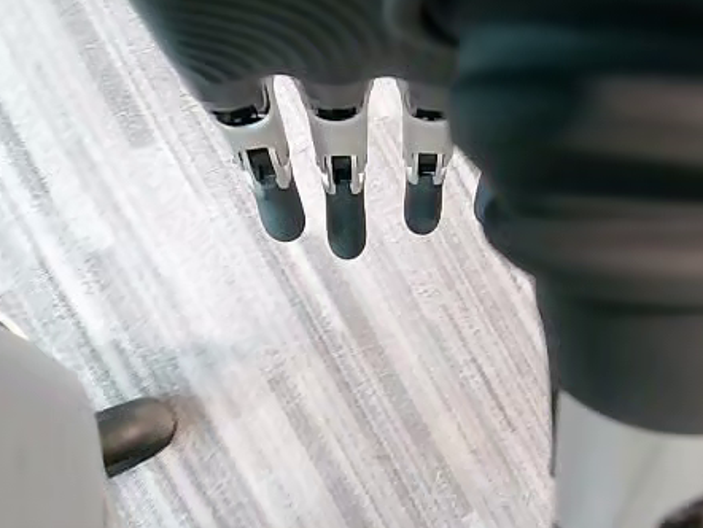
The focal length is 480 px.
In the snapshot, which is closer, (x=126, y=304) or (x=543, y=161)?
(x=543, y=161)

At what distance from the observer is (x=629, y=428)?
5.7 centimetres

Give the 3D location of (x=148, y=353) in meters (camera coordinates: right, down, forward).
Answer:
(-0.223, 0.100, 0.532)

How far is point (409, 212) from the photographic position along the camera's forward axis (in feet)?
0.620

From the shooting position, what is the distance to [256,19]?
7.7cm

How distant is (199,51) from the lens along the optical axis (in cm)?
8.7

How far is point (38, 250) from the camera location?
52.2 cm

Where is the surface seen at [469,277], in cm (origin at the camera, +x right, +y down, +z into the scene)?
(17.3, 2.0, 68.8)

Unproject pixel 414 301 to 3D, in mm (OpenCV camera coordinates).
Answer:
(87, 51, 649)

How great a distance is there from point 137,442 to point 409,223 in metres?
0.421

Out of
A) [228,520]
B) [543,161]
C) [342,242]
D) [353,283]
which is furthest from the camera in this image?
[353,283]

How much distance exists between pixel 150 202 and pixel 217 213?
0.239ft

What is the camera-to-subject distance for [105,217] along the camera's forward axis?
0.549 metres

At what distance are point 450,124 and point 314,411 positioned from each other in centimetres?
55.4

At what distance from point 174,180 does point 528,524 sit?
64.8 centimetres

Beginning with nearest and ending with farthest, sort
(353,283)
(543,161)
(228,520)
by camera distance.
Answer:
1. (543,161)
2. (228,520)
3. (353,283)

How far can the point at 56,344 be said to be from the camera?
507 millimetres

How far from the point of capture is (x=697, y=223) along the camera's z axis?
1.80 inches

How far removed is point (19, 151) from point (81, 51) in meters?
0.135

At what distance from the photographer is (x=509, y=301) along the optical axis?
70.3 cm

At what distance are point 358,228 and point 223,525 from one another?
48.1cm

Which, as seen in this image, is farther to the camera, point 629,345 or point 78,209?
point 78,209

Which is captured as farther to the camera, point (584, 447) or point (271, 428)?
point (271, 428)
